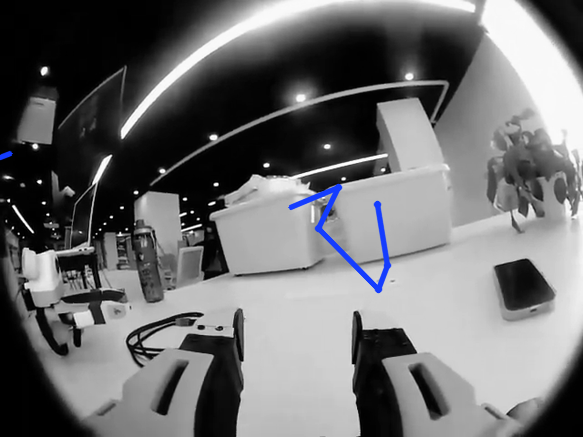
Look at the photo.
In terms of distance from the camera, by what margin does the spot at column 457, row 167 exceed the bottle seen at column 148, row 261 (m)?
Approx. 2.29 meters.
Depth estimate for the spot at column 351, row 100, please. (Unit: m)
Approx. 2.75 meters.
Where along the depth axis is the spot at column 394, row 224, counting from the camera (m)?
Approx. 0.50 meters.
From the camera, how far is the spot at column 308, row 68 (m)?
Approx. 1.98 meters.
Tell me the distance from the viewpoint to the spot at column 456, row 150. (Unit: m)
Approx. 2.58 meters.
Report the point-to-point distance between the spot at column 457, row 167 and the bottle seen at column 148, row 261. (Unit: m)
Approx. 4.27 meters.
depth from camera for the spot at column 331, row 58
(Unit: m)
Approx. 1.81 meters.
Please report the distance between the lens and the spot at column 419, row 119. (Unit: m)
Approx. 2.23 meters.
